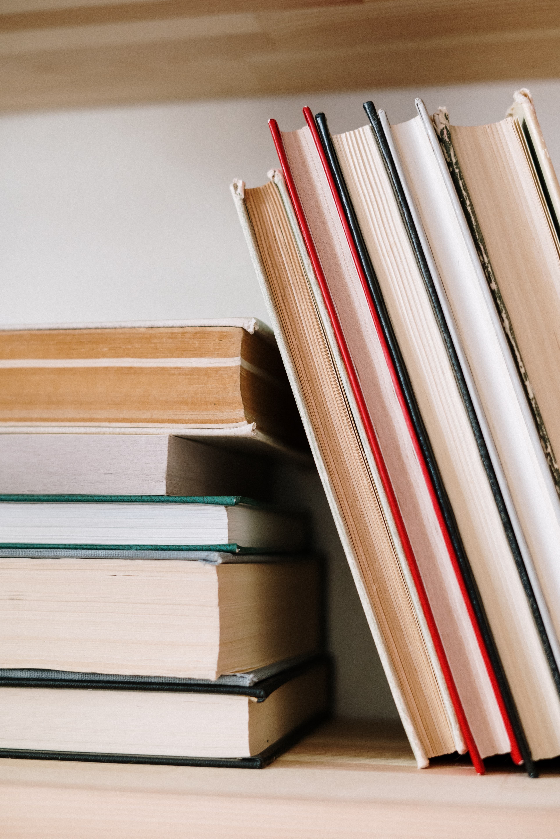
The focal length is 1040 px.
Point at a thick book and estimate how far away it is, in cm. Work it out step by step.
Location: (428, 362)
Edges: (358, 131), (529, 765)
Size in the image = √((529 - 358)² + (765 - 131)²) = 657 px
Actual size ≈ 20.8 cm
Distance = focal length × actual size / size in the image = 1040 × 20.8 / 657 = 32.9 cm
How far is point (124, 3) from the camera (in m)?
0.398
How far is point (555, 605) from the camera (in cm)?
31.7
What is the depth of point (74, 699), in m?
0.333
